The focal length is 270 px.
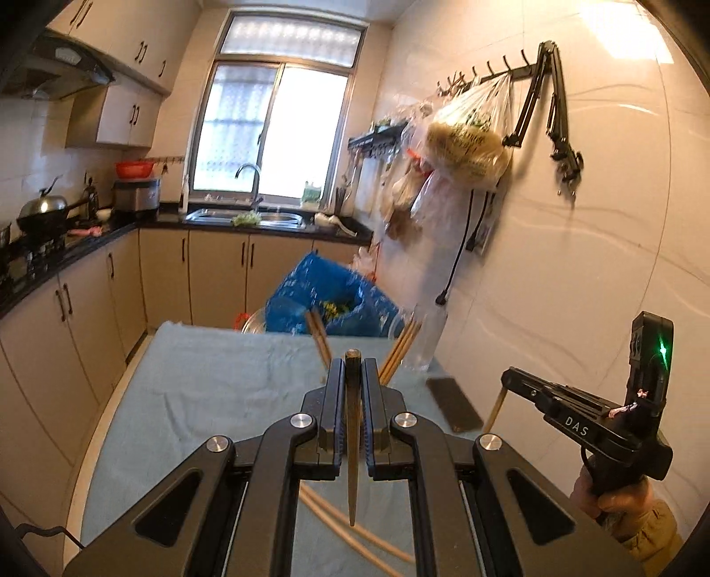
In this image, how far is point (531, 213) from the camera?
0.535 meters

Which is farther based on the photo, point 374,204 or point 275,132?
point 275,132

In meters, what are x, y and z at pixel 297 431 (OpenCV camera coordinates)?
(-0.016, 0.038, 0.070)

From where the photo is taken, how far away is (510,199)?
1.963ft

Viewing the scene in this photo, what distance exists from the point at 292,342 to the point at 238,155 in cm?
181.3

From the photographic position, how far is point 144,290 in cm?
137.0

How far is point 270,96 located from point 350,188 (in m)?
1.008

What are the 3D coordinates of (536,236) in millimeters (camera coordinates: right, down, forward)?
(429, -139, 525)

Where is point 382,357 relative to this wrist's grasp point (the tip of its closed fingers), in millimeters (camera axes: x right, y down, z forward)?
(72, 117, 533)

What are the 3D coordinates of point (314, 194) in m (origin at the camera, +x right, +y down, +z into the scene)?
(-0.297, -0.771, 1.965)

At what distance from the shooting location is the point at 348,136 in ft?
5.960

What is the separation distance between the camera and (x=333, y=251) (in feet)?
5.192

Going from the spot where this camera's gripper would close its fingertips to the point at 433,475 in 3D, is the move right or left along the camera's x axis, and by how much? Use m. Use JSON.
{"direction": "right", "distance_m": 0.019}

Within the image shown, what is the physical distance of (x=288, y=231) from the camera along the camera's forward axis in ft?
4.834

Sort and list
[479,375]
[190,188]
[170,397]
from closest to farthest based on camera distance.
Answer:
1. [170,397]
2. [479,375]
3. [190,188]

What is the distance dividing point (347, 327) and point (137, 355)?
146.6 cm

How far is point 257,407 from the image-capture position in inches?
17.04

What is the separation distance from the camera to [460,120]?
1.744ft

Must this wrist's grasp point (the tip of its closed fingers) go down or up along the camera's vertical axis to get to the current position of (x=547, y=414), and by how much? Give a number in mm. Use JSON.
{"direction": "down", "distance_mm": 49}

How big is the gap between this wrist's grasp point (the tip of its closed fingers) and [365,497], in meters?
0.313

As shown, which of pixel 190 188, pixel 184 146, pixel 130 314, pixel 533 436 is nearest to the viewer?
pixel 533 436

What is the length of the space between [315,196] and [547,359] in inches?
74.38

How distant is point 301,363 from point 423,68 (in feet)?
4.930

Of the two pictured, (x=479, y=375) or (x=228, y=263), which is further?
(x=228, y=263)

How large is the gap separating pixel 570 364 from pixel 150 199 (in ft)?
6.387

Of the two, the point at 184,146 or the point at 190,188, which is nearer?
the point at 184,146

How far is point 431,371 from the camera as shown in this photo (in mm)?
642
